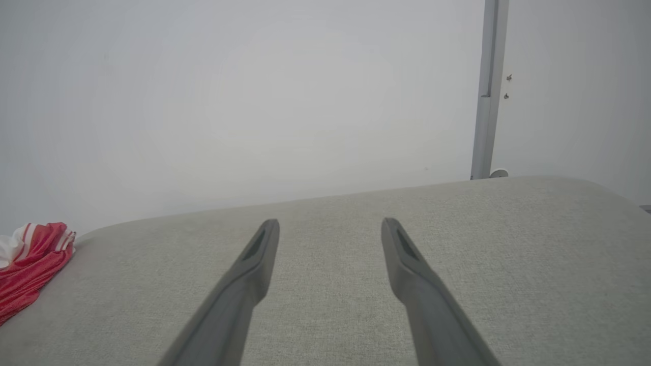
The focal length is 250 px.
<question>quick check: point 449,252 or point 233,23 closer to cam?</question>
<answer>point 449,252</answer>
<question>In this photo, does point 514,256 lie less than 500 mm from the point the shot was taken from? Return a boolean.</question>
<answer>true</answer>
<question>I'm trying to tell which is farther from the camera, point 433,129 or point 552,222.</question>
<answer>point 433,129</answer>
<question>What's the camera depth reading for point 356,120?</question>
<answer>about 561 mm</answer>
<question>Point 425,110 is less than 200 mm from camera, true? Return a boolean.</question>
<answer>false</answer>
